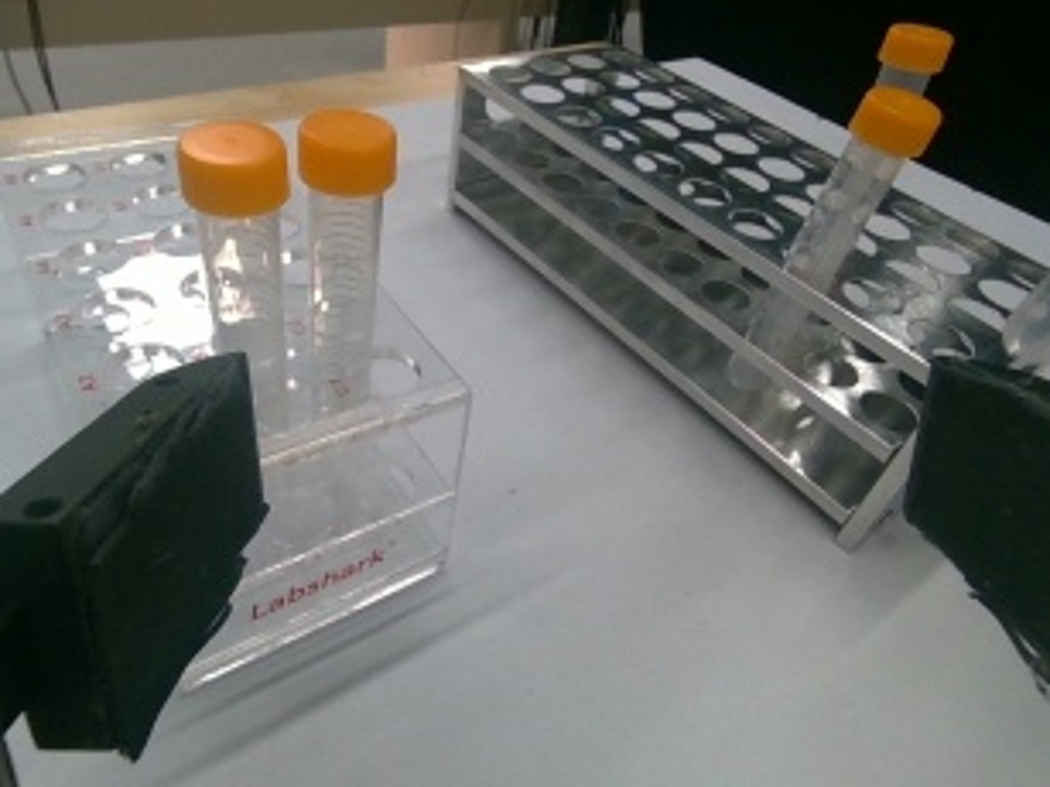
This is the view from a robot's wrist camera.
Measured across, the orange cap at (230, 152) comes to 1.9 cm.
